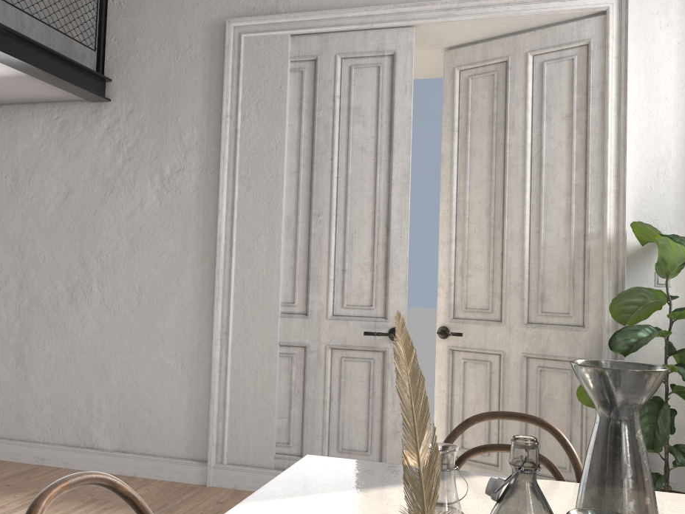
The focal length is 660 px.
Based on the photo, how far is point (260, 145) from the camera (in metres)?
4.11

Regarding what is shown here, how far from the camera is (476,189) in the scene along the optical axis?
160 inches

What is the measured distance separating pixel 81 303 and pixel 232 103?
5.50 feet

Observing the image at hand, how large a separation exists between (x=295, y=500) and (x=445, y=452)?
541 mm

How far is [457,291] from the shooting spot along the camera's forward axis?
4100 mm

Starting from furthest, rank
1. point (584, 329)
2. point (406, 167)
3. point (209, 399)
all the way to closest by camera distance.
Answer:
point (209, 399), point (406, 167), point (584, 329)

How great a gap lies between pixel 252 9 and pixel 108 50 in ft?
3.50

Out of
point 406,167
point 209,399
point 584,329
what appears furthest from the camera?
point 209,399

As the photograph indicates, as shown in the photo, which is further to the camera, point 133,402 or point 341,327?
point 133,402

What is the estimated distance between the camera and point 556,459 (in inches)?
143

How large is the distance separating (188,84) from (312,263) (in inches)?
57.2

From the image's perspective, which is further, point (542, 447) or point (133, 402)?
point (133, 402)

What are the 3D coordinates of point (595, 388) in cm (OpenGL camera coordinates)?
(31, -16, -80)

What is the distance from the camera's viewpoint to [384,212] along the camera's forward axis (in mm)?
3905

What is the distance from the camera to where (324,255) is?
3.97m

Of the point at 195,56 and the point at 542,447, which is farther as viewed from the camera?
the point at 195,56

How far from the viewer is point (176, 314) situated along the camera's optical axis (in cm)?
421

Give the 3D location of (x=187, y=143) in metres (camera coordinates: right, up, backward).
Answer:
(-1.00, 0.73, -4.26)

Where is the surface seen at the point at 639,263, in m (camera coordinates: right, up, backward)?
(1.58, -0.03, -3.46)

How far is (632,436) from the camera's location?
0.79 metres

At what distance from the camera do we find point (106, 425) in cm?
431

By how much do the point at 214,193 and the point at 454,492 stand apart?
11.1 ft

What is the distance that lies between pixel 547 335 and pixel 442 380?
746 mm
